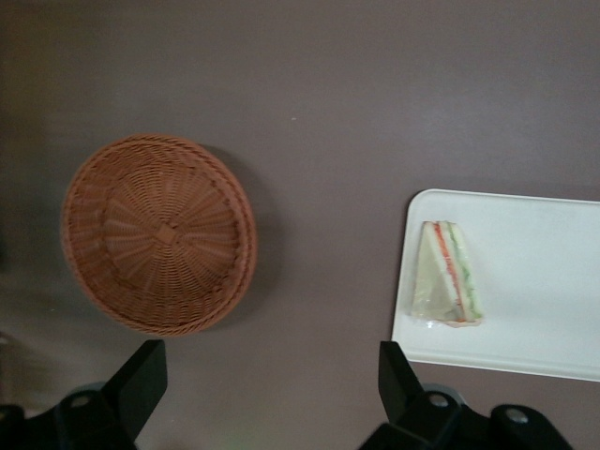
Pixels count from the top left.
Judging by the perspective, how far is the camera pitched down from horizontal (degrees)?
~79°

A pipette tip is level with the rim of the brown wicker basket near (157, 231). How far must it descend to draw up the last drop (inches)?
~1.8 inches

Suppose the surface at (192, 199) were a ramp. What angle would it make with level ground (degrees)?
~2°

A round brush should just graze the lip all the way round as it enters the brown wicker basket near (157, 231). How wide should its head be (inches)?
~10.8 inches

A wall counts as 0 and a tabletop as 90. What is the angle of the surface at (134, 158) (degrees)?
~40°

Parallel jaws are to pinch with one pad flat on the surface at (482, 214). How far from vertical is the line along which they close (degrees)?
~0°

